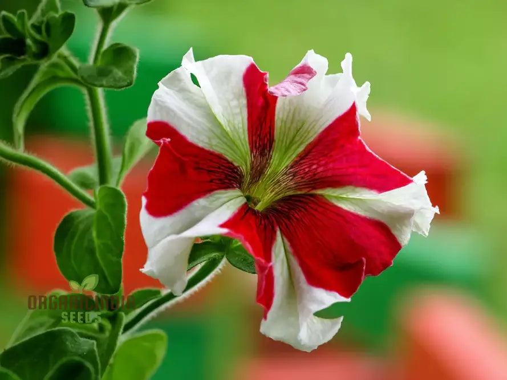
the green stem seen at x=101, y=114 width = 0.4 cm
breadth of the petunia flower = 7.1 cm
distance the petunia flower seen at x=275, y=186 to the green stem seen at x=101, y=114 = 6.6 cm
